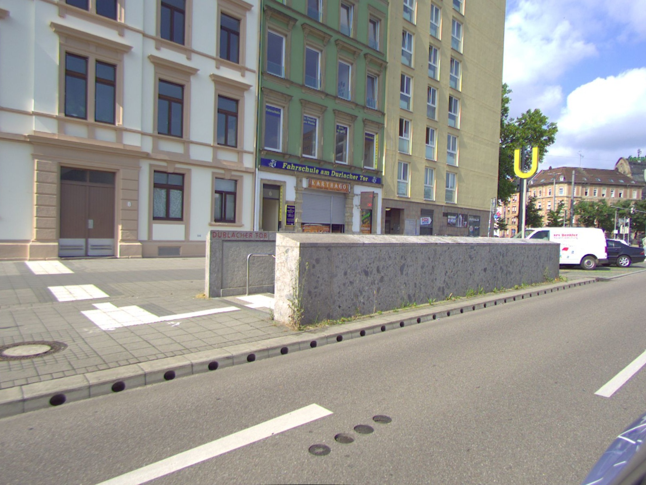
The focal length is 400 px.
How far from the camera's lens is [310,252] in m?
6.17

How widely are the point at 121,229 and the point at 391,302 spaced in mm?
11229

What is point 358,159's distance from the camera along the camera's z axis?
2312 centimetres

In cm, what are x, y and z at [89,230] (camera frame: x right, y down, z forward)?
(-839, -43, 1412)

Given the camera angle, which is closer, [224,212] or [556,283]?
[556,283]

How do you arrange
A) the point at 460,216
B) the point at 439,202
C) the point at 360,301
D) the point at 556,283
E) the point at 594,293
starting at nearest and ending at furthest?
the point at 360,301
the point at 594,293
the point at 556,283
the point at 439,202
the point at 460,216

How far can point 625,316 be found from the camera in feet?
26.3

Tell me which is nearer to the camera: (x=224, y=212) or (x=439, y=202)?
(x=224, y=212)

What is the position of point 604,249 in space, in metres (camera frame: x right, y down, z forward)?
(13.00, 0.32, 19.03)

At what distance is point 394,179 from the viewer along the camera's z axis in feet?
82.6

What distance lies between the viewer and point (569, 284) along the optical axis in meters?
12.5

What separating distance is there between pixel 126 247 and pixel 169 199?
258cm

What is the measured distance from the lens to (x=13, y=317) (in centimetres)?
603

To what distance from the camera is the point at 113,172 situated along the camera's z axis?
14.2 metres

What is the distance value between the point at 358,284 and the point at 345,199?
52.5 feet

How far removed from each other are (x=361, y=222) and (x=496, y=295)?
15.9 metres

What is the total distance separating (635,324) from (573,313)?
3.36ft

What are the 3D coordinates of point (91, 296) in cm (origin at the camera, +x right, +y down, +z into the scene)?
(-476, 105, 807)

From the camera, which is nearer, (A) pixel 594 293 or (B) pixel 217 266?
(B) pixel 217 266

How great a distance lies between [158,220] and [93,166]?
9.69 ft

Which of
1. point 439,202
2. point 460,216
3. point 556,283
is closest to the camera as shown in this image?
point 556,283

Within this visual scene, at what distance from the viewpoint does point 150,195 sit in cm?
1558

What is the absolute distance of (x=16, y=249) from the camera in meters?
12.3
